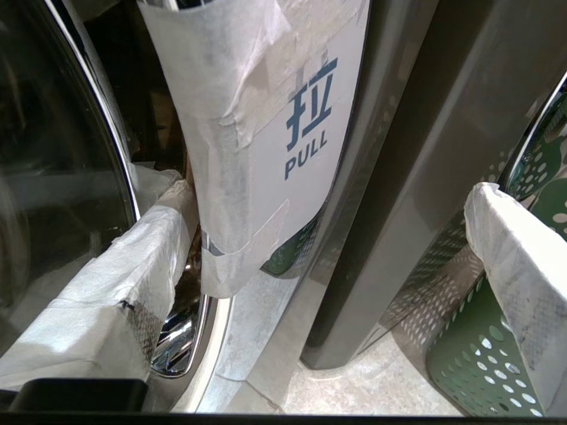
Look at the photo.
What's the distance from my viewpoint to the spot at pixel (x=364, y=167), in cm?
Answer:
24.7 cm
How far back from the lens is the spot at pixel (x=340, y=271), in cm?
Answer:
34.3 cm
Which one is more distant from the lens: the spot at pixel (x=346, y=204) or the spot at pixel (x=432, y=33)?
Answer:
The spot at pixel (x=346, y=204)
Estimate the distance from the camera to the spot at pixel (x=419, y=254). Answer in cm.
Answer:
38.9 cm
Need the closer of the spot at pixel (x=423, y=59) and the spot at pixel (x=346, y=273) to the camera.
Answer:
The spot at pixel (x=423, y=59)
